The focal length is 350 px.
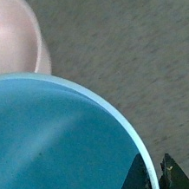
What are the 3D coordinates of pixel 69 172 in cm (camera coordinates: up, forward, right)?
(-3.6, 16.1, -1.1)

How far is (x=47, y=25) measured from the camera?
0.29 m

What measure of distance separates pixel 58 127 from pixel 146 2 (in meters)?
0.15

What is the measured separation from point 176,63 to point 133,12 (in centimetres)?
5.6

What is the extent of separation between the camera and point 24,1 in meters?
0.30

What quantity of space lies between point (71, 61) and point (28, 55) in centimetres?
3.5

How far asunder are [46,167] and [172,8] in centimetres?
16.5

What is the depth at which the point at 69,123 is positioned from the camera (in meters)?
0.16

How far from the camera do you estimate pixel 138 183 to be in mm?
84

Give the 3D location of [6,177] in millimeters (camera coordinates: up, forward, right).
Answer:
(-35, 148, -37)

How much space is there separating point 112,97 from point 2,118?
133 mm

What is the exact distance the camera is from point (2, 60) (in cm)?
28.5

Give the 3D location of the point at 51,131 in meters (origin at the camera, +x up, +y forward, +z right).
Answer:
(-0.016, 0.157, -0.019)

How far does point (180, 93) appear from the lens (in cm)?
24.2

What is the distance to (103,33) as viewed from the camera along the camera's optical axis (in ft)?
0.90

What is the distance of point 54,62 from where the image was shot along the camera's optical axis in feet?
0.91

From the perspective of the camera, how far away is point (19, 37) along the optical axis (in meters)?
0.28
